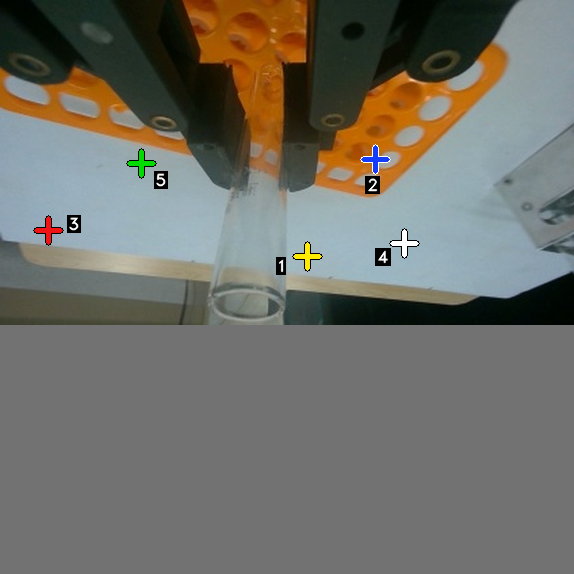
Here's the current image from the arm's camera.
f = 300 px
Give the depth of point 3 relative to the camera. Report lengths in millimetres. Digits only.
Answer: 303
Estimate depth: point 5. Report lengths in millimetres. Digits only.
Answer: 246
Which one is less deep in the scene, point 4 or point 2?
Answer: point 2
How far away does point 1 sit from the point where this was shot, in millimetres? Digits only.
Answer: 388
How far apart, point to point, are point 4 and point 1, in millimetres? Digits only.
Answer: 126
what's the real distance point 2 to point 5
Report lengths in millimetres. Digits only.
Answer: 187
